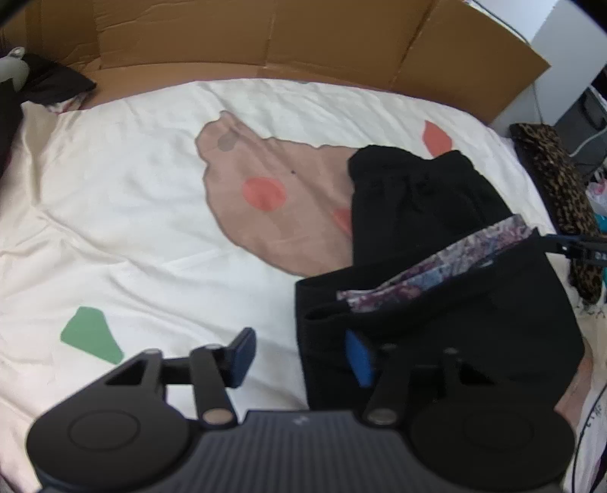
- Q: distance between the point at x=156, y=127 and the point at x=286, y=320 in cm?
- roughly 22.9 cm
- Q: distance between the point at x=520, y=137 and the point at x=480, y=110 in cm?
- roughly 8.7 cm
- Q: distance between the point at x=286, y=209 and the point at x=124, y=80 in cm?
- roughly 35.0 cm
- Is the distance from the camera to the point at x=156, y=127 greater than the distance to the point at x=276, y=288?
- yes
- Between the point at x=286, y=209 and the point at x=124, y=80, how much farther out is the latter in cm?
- roughly 6.7 cm
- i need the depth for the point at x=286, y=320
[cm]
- roughly 19.1 cm
